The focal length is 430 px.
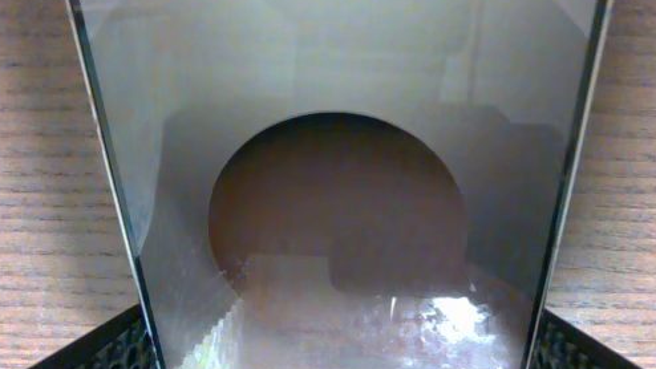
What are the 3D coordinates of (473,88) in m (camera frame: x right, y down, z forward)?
(0.026, -0.017, 0.074)

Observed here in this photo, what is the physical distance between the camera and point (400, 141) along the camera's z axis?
78mm

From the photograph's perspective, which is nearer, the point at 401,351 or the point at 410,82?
the point at 410,82

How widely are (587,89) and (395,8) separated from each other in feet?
0.122

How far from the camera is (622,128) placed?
76mm

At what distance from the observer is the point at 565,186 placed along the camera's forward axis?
8.1 centimetres

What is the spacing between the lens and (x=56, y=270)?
9.4 cm

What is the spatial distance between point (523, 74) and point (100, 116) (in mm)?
76

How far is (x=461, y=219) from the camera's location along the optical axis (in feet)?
0.277

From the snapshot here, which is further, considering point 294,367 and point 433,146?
point 294,367

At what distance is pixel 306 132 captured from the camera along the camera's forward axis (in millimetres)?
79

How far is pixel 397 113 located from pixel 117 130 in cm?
5.1

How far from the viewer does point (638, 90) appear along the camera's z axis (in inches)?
2.89

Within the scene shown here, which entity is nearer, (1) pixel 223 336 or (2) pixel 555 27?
(2) pixel 555 27

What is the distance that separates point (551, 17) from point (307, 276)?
0.066 m

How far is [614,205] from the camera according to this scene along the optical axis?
0.083 meters

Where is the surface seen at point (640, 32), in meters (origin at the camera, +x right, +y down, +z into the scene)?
(0.053, -0.026, 0.069)

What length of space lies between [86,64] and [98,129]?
1.2cm

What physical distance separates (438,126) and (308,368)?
6.3 centimetres

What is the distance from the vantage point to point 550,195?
0.082 metres

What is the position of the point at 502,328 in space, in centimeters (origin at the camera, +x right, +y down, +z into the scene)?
(3.9, 3.2, 9.4)
